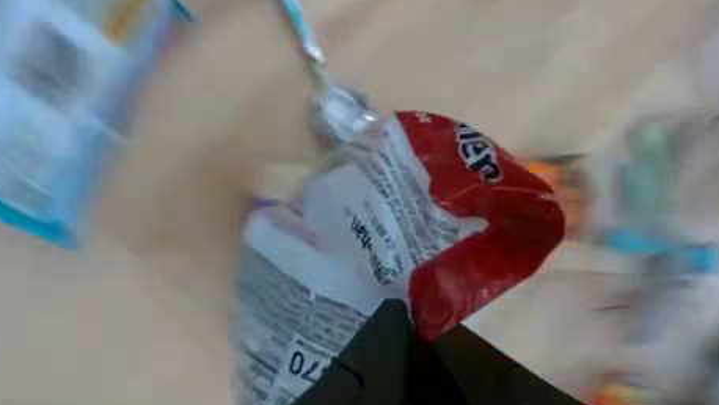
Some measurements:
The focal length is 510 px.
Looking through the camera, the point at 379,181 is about 11.0 cm away.
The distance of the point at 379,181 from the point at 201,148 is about 20.3 cm.
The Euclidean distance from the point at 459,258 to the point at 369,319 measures 2.0 cm.
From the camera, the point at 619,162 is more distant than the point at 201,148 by 15.6 cm.
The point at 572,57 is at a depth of 41.2 cm.
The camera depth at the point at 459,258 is 9.6 cm.
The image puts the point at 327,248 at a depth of 11.1 cm.
